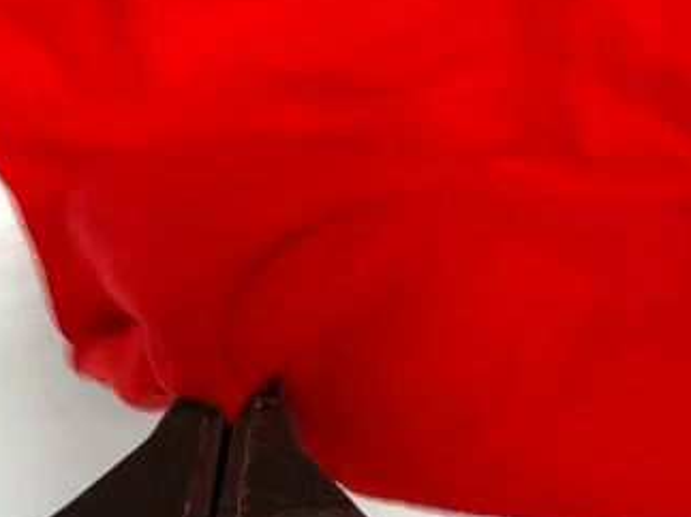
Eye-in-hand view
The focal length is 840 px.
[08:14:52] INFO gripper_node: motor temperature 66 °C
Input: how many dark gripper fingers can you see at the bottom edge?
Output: two fingers
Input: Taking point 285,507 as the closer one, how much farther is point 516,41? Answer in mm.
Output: 206
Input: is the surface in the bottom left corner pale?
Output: yes, it is
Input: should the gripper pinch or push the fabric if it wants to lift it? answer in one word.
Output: pinch
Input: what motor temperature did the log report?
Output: the log reported a motor temperature of 66 °c.
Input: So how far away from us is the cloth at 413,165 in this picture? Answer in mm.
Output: 290
